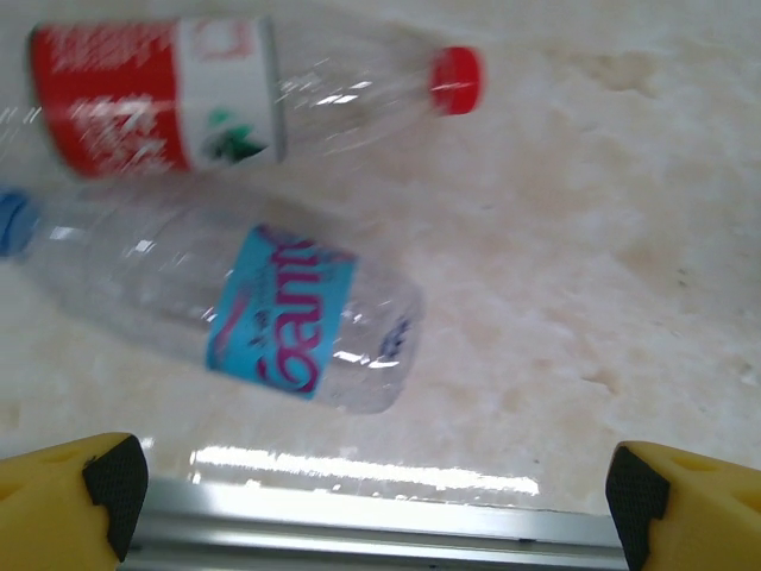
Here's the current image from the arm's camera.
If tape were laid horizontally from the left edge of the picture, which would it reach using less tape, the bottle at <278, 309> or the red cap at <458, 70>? the bottle
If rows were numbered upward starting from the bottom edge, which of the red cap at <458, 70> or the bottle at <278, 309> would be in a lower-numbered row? the bottle
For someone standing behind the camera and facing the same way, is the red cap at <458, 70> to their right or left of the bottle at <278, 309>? right
